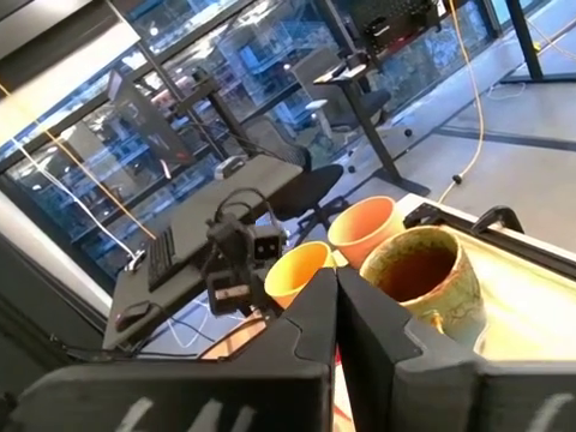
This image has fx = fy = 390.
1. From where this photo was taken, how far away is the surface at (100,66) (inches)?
approx. 130.3 inches
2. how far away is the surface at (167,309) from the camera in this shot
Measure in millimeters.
approx. 1160 millimeters
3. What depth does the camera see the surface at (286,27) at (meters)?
approx. 3.624 meters
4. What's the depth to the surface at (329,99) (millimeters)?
approx. 3367 millimeters
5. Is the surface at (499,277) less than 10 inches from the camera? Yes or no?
no
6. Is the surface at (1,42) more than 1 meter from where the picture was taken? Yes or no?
yes
